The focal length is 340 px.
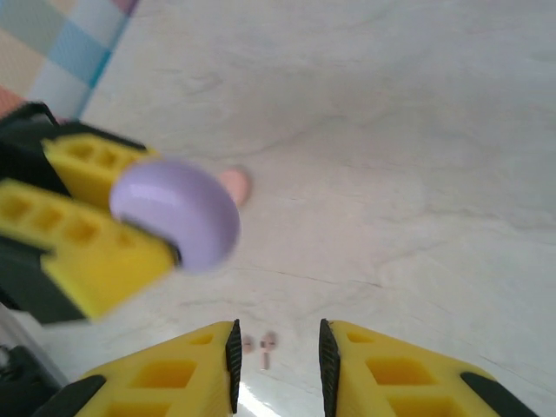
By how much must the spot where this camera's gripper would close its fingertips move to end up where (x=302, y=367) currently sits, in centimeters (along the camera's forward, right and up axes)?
(22.2, 2.5, -11.2)

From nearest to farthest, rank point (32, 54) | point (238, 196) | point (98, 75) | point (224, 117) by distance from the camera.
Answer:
point (238, 196)
point (224, 117)
point (32, 54)
point (98, 75)

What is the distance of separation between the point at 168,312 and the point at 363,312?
0.765 ft

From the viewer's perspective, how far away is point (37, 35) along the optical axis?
614 millimetres

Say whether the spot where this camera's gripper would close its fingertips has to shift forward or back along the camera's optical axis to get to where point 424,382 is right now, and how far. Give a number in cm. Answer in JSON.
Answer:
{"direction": "back", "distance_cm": 3.1}

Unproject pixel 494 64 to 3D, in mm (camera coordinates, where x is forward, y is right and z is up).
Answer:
(314, 205, 135)

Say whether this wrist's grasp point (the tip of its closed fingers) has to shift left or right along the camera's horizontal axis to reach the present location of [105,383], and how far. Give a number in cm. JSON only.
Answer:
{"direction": "left", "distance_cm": 3.2}

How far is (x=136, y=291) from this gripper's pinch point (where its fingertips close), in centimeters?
6.1

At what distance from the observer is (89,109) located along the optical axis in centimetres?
64.6

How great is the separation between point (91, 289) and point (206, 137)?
1.235ft

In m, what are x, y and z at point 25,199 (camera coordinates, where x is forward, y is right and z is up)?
(0.117, -0.086, 0.004)

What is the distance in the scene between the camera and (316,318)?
0.323 metres

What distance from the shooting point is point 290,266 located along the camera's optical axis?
35.2 centimetres

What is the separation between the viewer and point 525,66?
30.1 cm

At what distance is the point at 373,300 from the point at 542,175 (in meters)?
0.169

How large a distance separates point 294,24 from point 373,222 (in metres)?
0.297

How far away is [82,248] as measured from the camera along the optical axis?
0.365 ft

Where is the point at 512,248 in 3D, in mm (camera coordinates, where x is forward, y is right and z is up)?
(266, 187, -30)

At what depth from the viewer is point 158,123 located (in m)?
0.528

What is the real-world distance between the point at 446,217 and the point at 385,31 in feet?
0.741

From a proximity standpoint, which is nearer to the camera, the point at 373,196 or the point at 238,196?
the point at 373,196

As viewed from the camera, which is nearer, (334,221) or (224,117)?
(334,221)

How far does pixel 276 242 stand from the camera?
0.368 metres

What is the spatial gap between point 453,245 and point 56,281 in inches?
11.18

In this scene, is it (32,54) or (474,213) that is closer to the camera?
(474,213)

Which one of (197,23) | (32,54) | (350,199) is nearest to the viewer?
(350,199)

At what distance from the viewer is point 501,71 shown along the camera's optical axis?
0.309 meters
